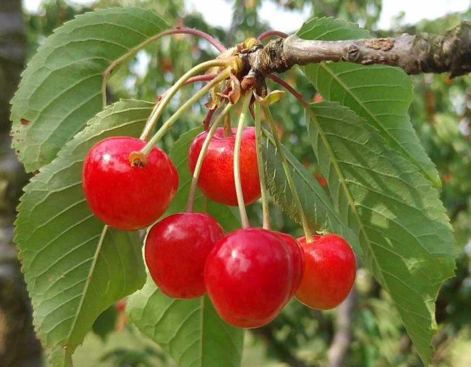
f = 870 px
**Question:** Find the distance between the cherry cluster @ (201, 240) and the camera.
**Answer:** The depth is 0.209 m.

**Question:** please estimate depth for the leaf @ (76, 242)
**Answer:** Maybe 0.234 m.

**Question:** Can you tell how far the cherry stem @ (288, 176) is from the camera?
**Answer:** I'd say 0.230 m.

**Question:** Report the depth value at the red cherry @ (248, 277).
**Answer:** That's 0.194 m.

**Question:** Looking at this photo, what's the depth of the spot at (83, 217)?
**Answer:** Around 0.232 m.

